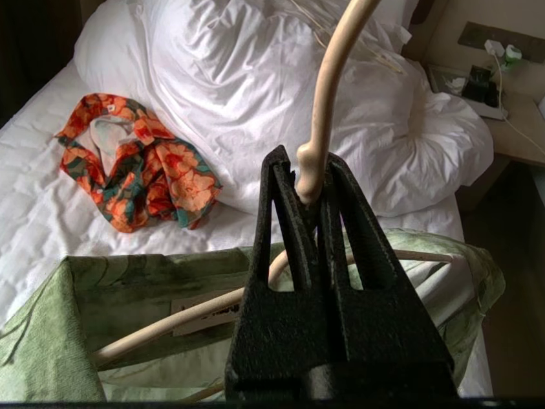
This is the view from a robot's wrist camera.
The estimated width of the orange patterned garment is 228 mm.
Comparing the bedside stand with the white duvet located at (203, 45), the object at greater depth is the bedside stand.
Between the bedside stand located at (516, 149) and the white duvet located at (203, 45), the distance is 1166 mm.
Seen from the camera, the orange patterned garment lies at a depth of 871 mm.
